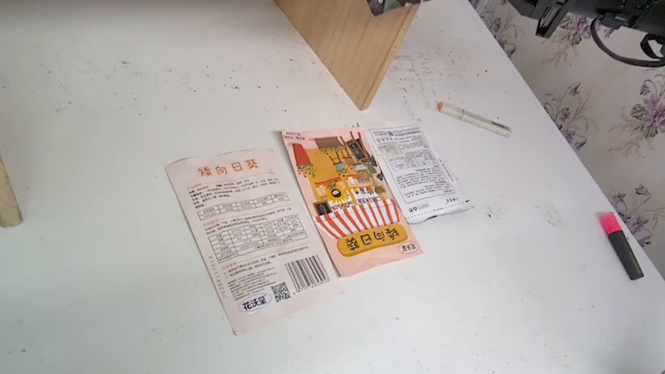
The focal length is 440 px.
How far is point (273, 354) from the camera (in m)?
0.380
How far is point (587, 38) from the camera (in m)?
0.798
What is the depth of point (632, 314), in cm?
63.0
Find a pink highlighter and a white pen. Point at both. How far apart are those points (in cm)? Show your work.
Pink highlighter: at (609, 221), depth ≈ 69.7 cm
White pen: at (457, 112), depth ≈ 66.3 cm
Offset in the image plane ≈ 28.9 cm
Depth offset = 69.7 - 66.3 = 3.4 cm
Total distance = √(offset in the image plane² + depth offset²) = √(28.9² + 3.4²) = 29.1 cm
